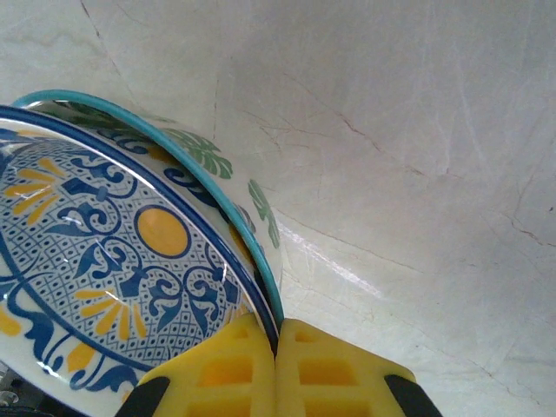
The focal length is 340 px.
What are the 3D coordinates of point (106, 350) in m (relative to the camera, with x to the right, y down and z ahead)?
(-0.071, 0.060, 0.144)

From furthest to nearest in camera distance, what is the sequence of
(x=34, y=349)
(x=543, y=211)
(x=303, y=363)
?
(x=543, y=211) > (x=34, y=349) > (x=303, y=363)

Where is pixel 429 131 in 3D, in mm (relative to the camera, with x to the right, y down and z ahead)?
(68, -34, 146)

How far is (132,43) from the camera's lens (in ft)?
0.441

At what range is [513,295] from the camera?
19.0 cm

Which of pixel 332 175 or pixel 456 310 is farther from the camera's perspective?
pixel 456 310

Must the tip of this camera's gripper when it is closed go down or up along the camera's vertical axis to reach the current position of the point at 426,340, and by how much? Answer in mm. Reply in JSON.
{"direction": "down", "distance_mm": 45}

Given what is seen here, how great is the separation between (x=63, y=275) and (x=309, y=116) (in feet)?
0.405

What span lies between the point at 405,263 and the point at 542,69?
0.339 ft

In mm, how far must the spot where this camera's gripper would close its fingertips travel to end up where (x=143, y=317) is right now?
85

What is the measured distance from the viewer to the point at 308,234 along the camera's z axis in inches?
6.89

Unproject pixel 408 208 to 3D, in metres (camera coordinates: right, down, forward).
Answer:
(0.066, 0.000, 0.166)

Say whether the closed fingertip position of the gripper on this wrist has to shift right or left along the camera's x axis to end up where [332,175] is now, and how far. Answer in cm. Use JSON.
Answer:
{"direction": "right", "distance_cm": 2.7}

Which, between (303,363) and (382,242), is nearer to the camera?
(303,363)

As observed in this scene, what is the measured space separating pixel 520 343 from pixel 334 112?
0.614 ft

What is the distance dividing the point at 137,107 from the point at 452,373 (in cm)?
24.6

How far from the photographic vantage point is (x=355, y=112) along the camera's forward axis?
0.473 ft

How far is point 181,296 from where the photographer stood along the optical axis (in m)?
0.155

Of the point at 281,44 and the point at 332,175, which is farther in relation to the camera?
the point at 332,175

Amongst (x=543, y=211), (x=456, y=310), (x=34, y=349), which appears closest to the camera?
(x=34, y=349)

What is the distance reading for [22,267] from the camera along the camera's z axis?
13.2cm

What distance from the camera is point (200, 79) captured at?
0.459 feet

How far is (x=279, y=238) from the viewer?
17.6cm

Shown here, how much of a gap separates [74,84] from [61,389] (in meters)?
0.124

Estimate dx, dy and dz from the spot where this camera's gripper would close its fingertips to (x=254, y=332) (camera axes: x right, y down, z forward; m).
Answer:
(-0.005, -0.006, -0.012)

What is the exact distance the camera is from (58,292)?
0.140 meters

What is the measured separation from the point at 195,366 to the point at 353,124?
11.6cm
